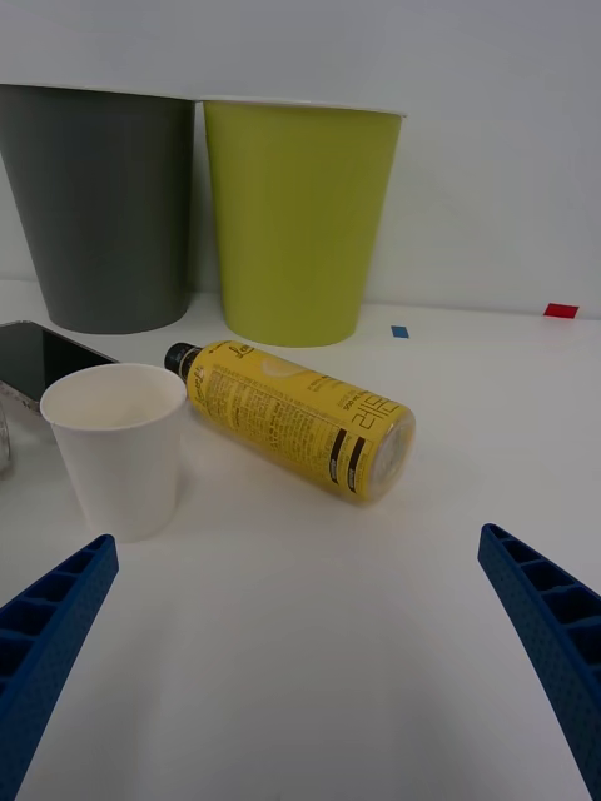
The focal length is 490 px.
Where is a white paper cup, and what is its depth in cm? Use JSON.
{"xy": [119, 443], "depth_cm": 23.4}
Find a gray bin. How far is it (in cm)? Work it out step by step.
Location: (103, 207)
Endpoints: (88, 332), (97, 92)
Size in pixels = √((97 - 88)² + (332 - 92)²) = 240 px
True size ≈ 22.8 cm
Depth = focal length · true size / size in pixels = 490 · 22.8 / 240 = 46.5 cm
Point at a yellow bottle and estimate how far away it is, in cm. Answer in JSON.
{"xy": [356, 443], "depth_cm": 28.7}
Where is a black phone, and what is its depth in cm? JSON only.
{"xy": [28, 359], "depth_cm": 39.3}
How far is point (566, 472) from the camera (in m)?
0.367
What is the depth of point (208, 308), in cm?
62.3
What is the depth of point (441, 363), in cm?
52.4
